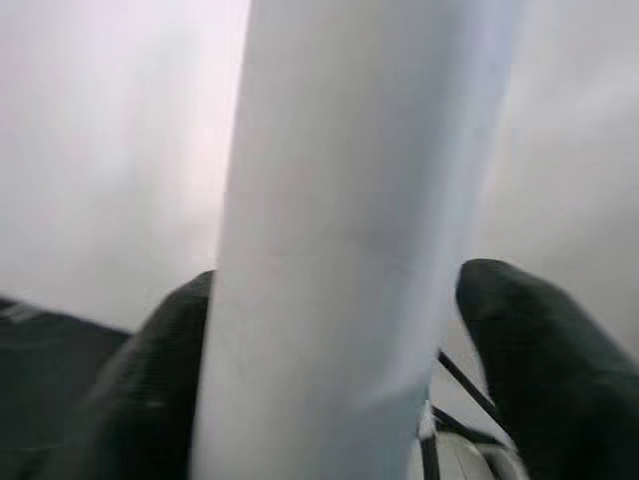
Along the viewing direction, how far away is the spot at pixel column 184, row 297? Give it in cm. 7.3 cm
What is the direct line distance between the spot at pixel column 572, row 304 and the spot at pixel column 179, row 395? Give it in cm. 6.6 cm
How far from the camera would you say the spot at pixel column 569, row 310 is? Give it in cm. 6.8 cm
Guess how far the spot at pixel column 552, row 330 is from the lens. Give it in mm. 66 mm
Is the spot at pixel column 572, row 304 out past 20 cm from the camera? no
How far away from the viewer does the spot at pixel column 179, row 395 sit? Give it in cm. 6.2 cm
